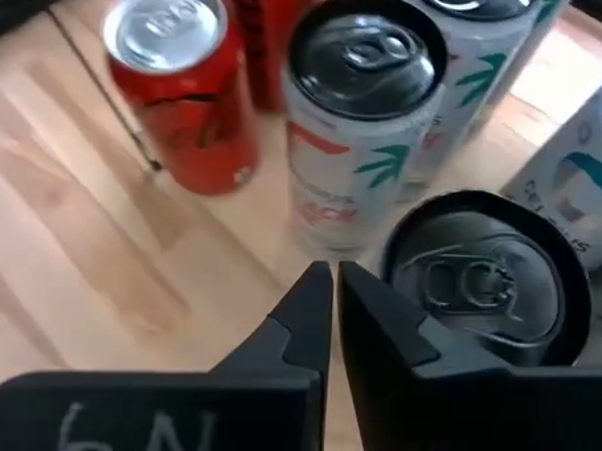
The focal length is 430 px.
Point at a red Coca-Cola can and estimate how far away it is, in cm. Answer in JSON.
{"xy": [172, 36], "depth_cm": 18.8}
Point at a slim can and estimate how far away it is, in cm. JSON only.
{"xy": [483, 7], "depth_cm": 15.1}
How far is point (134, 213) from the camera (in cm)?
33.9
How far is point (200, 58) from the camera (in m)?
0.18
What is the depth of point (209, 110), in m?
0.20
